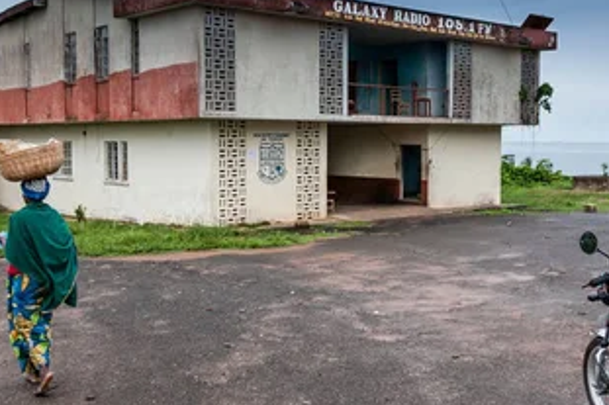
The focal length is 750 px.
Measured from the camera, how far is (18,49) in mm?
21898

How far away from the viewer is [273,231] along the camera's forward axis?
15823mm

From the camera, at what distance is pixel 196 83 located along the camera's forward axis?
15.5m

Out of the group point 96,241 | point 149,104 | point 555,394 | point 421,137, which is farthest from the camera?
point 421,137

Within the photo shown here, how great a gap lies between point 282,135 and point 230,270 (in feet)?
22.9

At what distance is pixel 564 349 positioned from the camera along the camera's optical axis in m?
6.35

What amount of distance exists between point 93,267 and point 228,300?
3618 mm

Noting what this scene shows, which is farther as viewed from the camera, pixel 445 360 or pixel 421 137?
pixel 421 137

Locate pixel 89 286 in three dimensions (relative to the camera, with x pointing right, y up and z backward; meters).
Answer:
(-2.79, -1.09, -9.81)

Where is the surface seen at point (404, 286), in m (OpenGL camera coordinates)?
(1.28, -1.08, -9.56)

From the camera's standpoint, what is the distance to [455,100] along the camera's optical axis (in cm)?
2064

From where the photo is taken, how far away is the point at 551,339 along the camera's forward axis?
22.0 ft

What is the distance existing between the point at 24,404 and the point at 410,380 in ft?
9.07

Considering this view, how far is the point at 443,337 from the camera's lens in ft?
22.6

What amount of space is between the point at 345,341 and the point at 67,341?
2.56 metres

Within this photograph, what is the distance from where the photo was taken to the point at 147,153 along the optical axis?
17897 millimetres

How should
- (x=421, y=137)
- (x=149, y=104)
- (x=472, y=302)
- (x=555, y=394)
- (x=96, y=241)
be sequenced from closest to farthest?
(x=555, y=394), (x=472, y=302), (x=96, y=241), (x=149, y=104), (x=421, y=137)

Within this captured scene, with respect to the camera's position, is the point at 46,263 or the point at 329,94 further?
the point at 329,94

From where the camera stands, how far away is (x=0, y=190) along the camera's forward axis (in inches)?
990

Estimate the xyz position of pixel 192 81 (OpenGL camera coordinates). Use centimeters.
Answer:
(-231, 252, -1554)

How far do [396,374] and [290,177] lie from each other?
39.5ft

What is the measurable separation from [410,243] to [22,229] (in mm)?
9415

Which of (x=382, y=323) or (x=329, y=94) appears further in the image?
(x=329, y=94)
